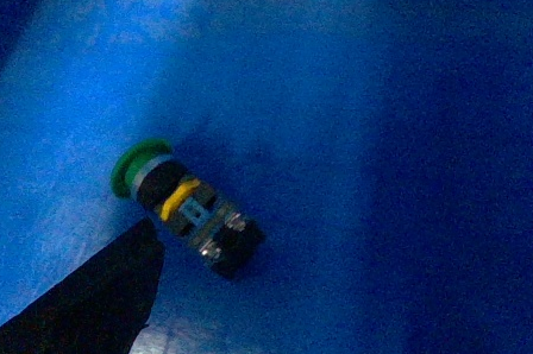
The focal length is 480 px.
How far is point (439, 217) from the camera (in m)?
0.243
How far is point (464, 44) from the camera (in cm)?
28.4
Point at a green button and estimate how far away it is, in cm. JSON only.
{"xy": [187, 208], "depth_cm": 21.9}
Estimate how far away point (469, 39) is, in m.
0.285
